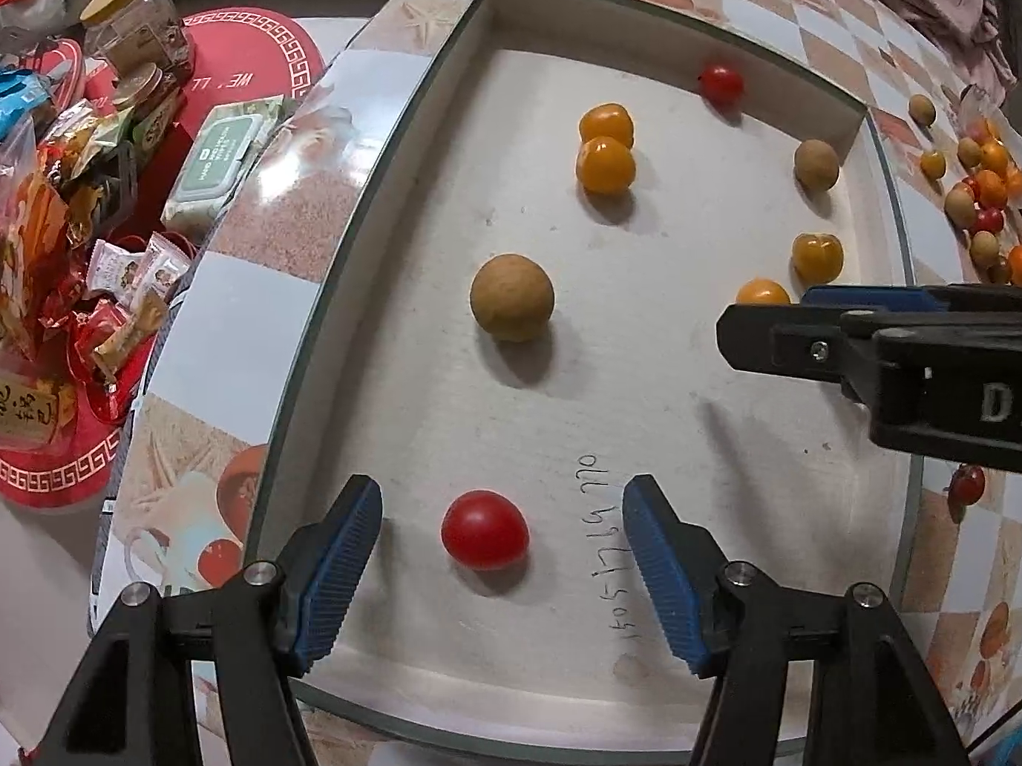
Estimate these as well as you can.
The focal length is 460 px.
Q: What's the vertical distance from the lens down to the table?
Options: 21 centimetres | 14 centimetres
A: 14 centimetres
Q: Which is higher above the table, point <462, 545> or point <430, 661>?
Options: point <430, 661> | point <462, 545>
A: point <462, 545>
